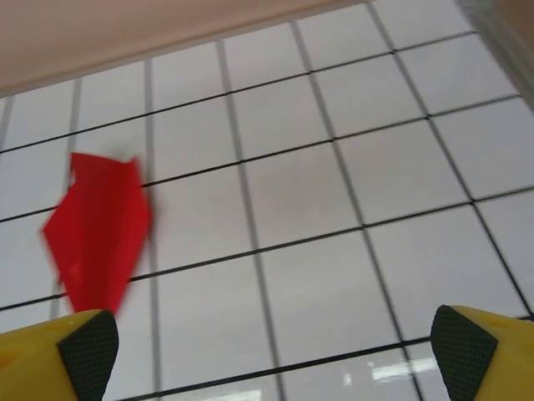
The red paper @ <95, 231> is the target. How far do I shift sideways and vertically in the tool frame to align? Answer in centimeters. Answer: Left 16.9 cm; down 9.4 cm.
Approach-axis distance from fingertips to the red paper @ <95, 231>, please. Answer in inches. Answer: Roughly 8.1 in.
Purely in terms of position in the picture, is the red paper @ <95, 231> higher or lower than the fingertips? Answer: Higher.
